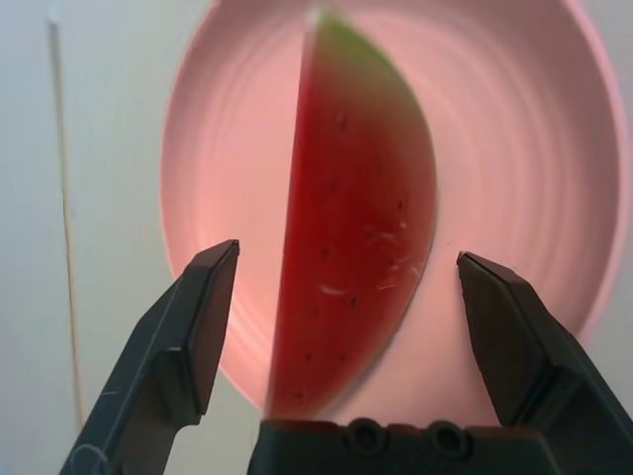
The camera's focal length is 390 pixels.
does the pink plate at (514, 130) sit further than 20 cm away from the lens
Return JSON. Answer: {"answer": false}
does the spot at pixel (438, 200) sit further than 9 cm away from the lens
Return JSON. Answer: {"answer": true}
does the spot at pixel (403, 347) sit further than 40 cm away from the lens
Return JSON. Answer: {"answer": false}
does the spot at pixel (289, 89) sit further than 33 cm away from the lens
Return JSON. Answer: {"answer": false}
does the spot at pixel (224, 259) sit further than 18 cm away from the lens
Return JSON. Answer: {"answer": false}
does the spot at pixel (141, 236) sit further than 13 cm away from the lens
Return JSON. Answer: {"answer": true}
